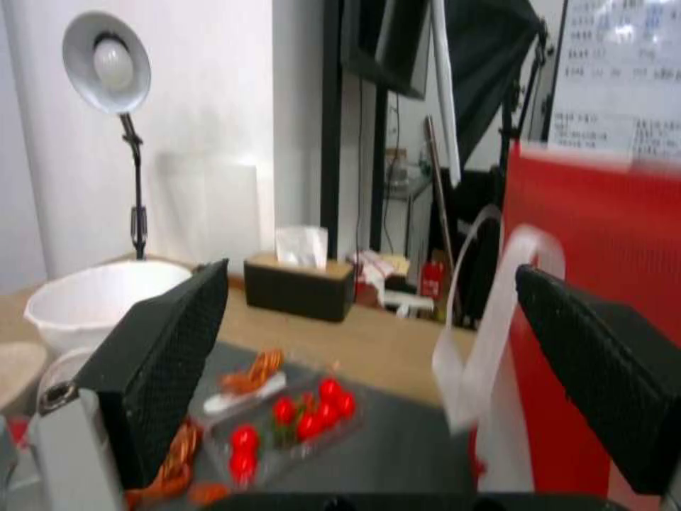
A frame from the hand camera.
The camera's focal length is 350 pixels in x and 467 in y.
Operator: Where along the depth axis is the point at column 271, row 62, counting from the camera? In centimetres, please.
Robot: 75.9 centimetres.
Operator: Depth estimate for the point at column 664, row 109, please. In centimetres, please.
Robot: 198.7 centimetres from the camera.
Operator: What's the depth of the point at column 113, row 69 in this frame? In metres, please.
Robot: About 0.573 metres from the camera.
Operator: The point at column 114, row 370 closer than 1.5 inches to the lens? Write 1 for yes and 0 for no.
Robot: 0
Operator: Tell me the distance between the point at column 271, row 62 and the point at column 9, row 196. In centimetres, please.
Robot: My estimate is 88.4 centimetres.
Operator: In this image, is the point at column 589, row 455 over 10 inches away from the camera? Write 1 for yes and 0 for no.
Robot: 0
